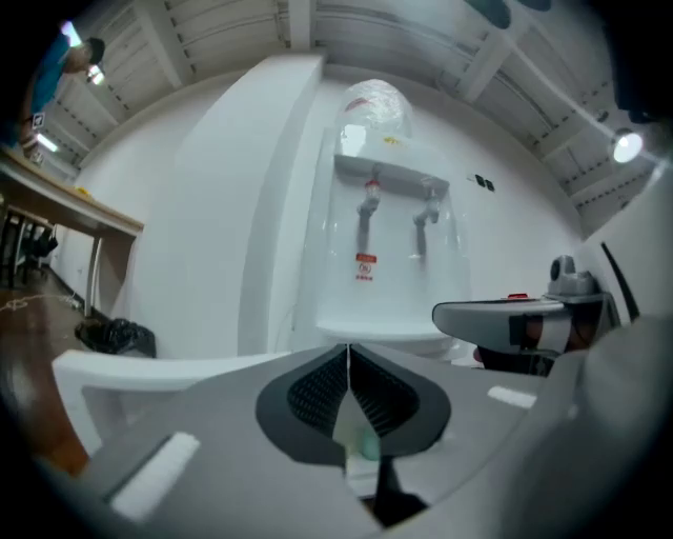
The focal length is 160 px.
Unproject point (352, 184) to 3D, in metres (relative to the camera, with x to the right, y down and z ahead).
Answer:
(0.024, -0.157, 0.278)

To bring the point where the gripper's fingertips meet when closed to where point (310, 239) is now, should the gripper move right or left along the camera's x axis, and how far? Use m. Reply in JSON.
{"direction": "left", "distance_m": 0.050}

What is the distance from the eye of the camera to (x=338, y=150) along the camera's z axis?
9.89 inches

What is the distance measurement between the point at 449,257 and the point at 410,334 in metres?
0.179

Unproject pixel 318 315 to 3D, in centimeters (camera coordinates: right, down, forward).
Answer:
(-3.0, 6.5, 20.9)

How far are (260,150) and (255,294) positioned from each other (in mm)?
512

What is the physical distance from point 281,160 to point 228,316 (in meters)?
0.610

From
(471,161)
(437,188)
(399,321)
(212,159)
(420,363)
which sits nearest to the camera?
(420,363)

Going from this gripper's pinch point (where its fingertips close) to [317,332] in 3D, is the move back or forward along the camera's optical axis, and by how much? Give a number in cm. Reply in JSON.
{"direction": "forward", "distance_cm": 9.1}

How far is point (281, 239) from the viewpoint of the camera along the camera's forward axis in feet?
2.180

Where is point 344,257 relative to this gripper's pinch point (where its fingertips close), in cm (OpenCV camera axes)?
(-0.1, -7.0, 14.2)

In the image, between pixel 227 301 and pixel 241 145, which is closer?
pixel 227 301

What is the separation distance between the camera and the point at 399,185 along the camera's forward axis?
290mm

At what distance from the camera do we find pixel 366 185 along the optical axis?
0.229 meters

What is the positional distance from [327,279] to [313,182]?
160mm

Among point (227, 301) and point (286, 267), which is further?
point (286, 267)

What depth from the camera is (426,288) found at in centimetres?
25.8

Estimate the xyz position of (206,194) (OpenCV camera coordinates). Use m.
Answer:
(-0.449, -0.248, 0.411)

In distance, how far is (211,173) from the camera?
425 mm

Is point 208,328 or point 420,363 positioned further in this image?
point 208,328

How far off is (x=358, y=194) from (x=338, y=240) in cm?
10.1

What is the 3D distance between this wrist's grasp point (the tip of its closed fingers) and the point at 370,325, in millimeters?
123

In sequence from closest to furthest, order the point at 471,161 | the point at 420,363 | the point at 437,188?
the point at 420,363 → the point at 437,188 → the point at 471,161

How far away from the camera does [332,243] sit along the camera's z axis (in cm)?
25.2

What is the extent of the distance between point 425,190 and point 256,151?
574mm

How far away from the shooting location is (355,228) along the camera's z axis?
263 millimetres

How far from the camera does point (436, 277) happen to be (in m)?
0.263
